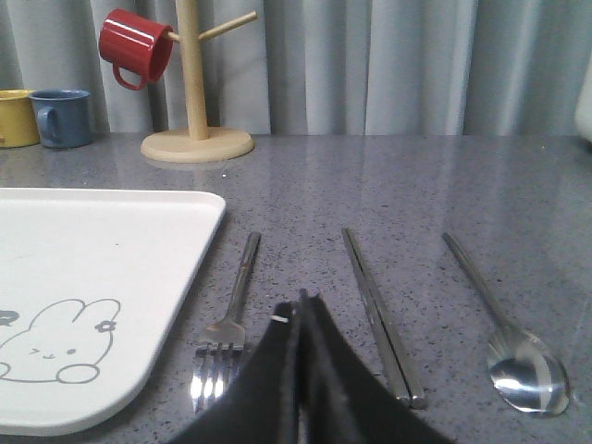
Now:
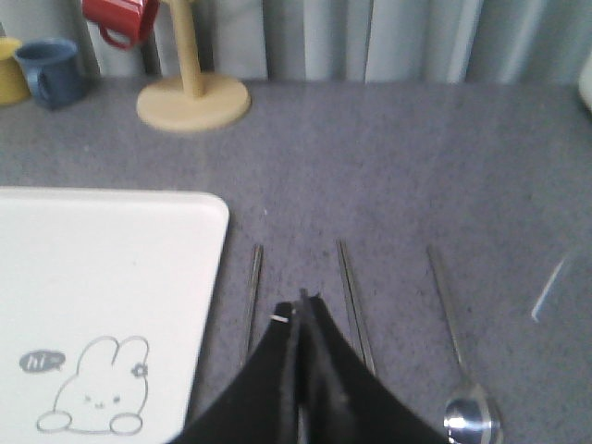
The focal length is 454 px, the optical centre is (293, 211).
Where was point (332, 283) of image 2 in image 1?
[338, 260]
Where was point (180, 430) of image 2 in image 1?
[147, 372]
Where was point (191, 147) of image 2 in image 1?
[191, 171]
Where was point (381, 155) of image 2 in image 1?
[386, 176]
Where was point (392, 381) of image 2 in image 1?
[415, 338]
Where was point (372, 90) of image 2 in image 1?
[372, 138]
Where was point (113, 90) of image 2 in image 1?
[120, 138]
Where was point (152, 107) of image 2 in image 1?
[155, 144]
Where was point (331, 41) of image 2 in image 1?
[331, 95]
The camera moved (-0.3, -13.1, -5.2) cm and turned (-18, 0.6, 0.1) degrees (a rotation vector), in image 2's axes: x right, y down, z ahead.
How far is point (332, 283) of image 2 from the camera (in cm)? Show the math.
In image 1: (338, 260)
Lens distortion: small
Corrected for the turn = (338, 260) rotated by (18, -0.6, -0.1) degrees = (334, 116)
Disparity in y = 116 − 283 = -167 px
Pixels from centre = 116 − 211 = -95 px
Depth = (focal length × move down − pixels from centre × move ahead) / disparity = (454 × (-13.1) − (-95) × (-5.2)) / (-167) = (-5947.4 − 494) / (-167) = -6441.4 / (-167) = 38.6 cm
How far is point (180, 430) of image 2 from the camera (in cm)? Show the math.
In image 1: (147, 372)
Lens distortion: small
Corrected for the turn = (147, 372) rotated by (18, -0.6, -0.1) degrees = (150, 224)
Disparity in y = 224 − 430 = -206 px
Pixels from centre = 224 − 211 = 13 px
Depth = (focal length × move down − pixels from centre × move ahead) / disparity = (454 × (-13.1) − 13 × (-5.2)) / (-206) = (-5947.4 − (-67.6)) / (-206) = -5879.8 / (-206) = 28.5 cm
